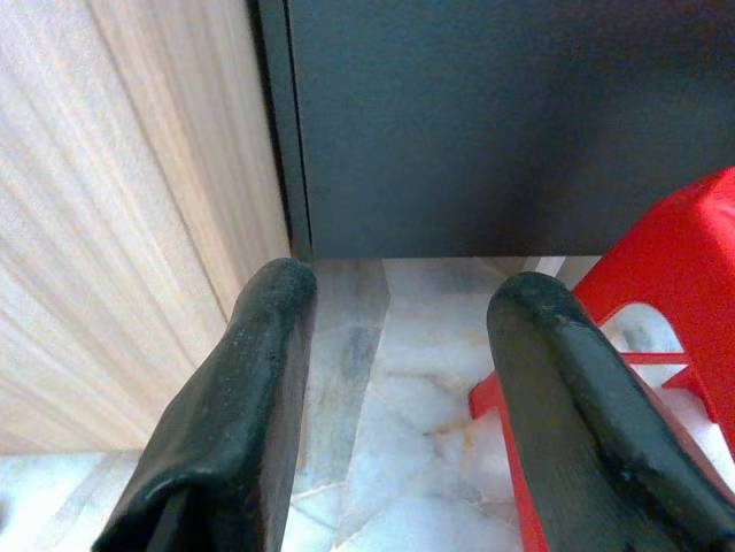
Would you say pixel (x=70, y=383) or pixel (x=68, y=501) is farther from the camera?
pixel (x=68, y=501)
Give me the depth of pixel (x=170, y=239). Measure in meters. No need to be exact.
0.22 meters
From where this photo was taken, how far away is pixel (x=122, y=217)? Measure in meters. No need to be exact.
0.21 meters
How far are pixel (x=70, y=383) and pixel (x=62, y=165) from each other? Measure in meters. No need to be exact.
0.24 meters
